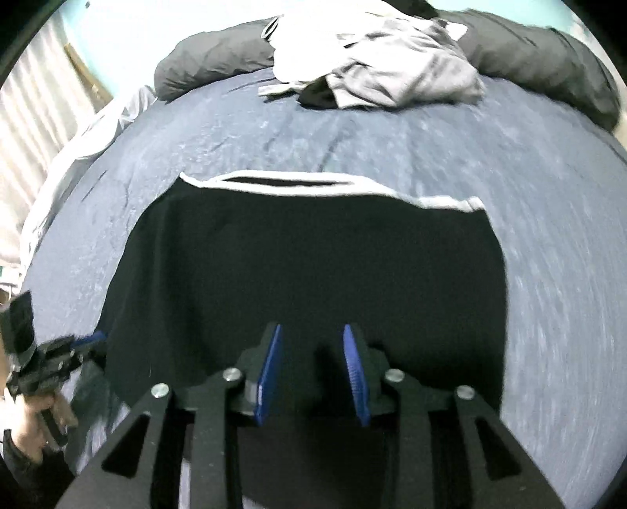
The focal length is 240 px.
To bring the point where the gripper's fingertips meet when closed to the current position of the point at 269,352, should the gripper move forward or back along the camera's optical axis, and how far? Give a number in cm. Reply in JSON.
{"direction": "back", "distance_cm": 3.4}

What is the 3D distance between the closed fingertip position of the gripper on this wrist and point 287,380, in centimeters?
5.3

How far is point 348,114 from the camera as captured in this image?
0.330 meters

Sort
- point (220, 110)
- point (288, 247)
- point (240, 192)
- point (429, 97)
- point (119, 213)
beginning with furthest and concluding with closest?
point (220, 110) → point (119, 213) → point (429, 97) → point (240, 192) → point (288, 247)

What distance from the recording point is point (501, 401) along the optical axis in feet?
0.397

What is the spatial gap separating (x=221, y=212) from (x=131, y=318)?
0.519 feet

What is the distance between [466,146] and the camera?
25.2 centimetres

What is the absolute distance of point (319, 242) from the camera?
0.199 m

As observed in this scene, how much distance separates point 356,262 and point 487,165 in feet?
0.770

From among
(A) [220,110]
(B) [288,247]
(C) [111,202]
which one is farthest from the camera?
(A) [220,110]

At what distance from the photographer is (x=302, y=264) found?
19.4 cm

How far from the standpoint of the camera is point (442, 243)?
176mm

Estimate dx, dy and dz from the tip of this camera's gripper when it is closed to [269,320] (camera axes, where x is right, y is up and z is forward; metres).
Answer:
(-0.035, -0.002, 0.051)

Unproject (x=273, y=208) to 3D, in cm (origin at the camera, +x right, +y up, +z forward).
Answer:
(-3.9, 6.0, 22.8)

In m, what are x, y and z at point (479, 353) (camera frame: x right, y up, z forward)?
(0.119, -0.060, 0.137)

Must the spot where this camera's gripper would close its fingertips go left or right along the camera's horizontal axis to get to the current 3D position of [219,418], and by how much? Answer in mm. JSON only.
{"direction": "left", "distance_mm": 29}

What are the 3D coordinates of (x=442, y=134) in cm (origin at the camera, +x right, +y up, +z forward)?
(18.4, 19.5, 27.1)

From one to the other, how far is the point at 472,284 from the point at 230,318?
0.639 feet

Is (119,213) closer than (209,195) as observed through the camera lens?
No

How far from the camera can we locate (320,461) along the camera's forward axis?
12.3 centimetres

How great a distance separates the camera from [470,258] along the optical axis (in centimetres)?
16.7

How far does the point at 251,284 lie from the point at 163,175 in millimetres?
333

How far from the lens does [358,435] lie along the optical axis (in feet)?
0.424

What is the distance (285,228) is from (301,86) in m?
0.383

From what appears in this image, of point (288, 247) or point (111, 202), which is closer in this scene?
point (288, 247)

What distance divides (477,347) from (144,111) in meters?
1.513

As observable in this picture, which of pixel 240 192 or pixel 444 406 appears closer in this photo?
pixel 444 406
